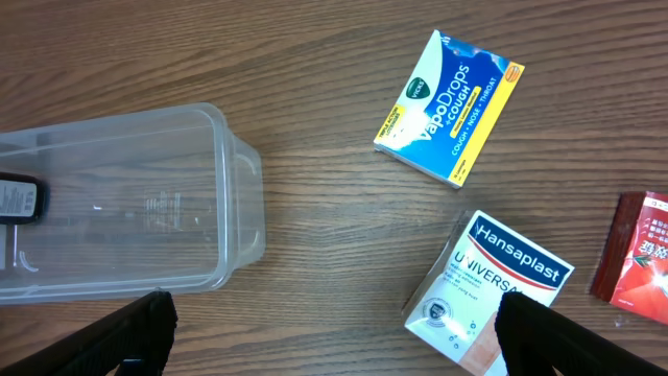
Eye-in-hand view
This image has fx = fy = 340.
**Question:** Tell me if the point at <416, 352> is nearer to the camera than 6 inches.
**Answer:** no

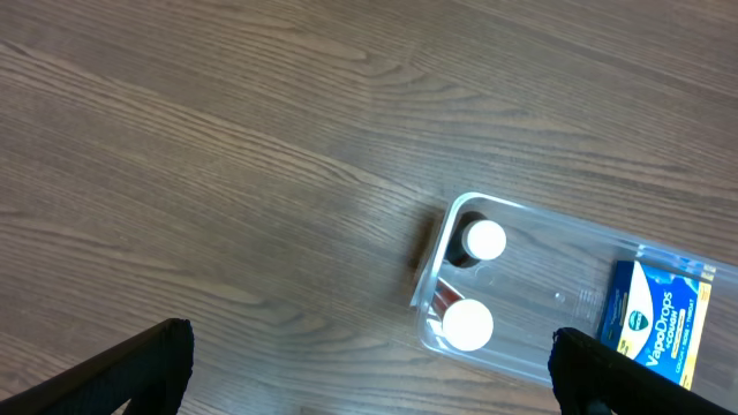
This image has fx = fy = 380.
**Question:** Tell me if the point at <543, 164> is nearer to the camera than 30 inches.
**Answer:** yes

